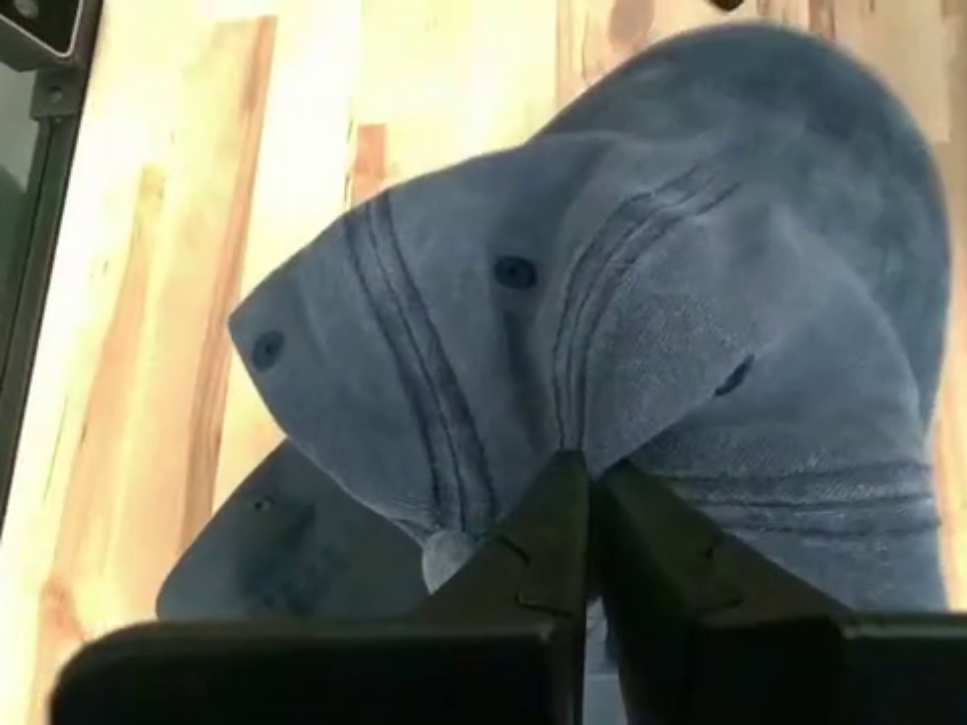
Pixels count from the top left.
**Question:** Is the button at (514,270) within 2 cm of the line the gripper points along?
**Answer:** No.

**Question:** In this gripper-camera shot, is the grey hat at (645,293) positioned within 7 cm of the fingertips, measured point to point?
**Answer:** Yes.

